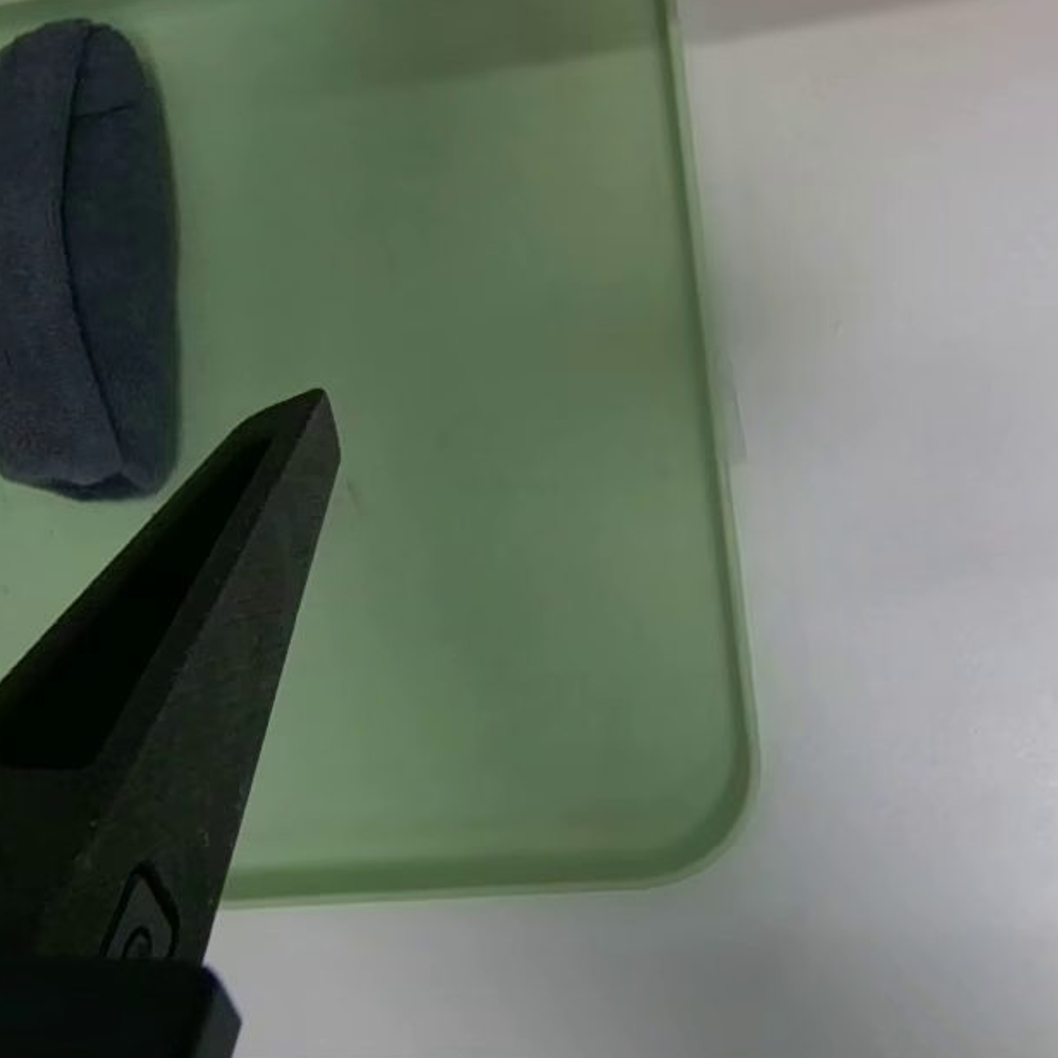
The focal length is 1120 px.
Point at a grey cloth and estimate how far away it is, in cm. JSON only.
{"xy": [57, 150], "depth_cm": 28.6}
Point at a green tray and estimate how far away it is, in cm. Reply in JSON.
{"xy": [417, 73], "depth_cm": 31.8}
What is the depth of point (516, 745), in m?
0.32
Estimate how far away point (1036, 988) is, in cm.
29.7
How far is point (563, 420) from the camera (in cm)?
31.3
